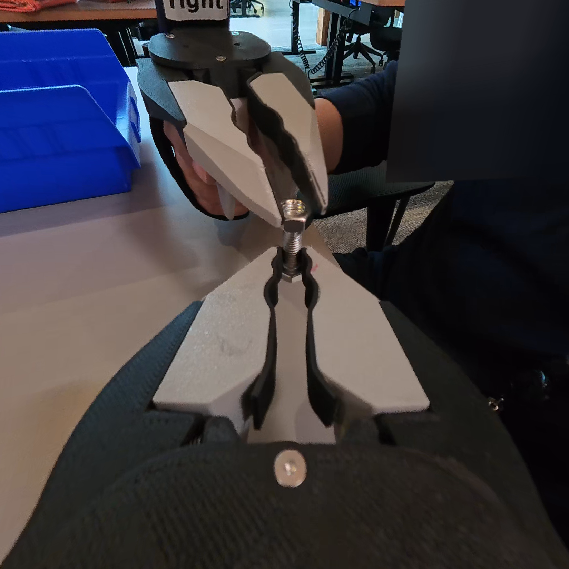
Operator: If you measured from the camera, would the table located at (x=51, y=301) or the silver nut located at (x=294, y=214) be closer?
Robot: The silver nut.
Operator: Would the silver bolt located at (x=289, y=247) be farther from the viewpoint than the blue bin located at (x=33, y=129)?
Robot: No.
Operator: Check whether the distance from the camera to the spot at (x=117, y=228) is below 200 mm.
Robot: No.
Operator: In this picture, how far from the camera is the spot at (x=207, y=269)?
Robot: About 236 mm.
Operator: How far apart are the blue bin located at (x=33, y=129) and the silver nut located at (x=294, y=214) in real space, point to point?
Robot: About 252 mm.
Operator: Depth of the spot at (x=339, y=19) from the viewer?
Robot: About 2329 mm.
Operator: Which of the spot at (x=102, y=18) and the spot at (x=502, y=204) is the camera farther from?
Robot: The spot at (x=102, y=18).
